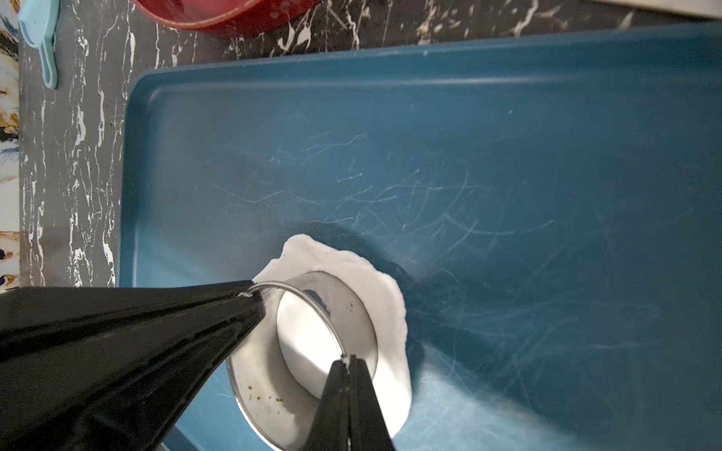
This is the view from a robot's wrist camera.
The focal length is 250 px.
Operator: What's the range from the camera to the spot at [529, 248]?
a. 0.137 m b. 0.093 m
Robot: b. 0.093 m
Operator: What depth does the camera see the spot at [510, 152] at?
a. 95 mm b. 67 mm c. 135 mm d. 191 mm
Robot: a. 95 mm
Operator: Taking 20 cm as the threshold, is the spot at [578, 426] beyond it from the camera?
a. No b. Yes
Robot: a. No
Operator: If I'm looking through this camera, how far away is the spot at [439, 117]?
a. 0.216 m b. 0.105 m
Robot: b. 0.105 m
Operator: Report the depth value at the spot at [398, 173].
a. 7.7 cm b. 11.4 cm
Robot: b. 11.4 cm
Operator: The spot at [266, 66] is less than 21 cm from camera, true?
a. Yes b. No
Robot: a. Yes
